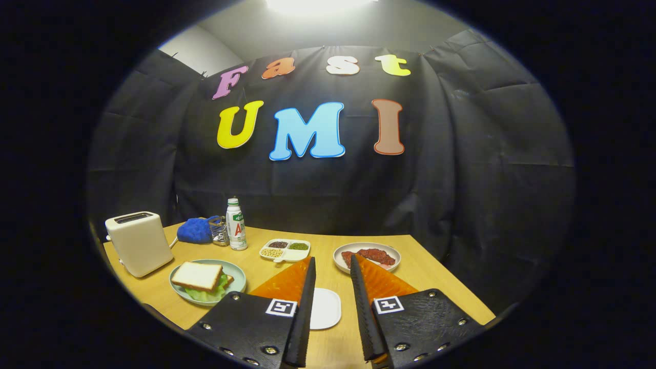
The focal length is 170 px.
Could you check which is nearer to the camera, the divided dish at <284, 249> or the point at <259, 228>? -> The divided dish at <284, 249>
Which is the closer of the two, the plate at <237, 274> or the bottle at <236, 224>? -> The plate
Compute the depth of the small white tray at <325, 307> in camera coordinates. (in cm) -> 23.5cm
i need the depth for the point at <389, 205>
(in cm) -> 68.9cm
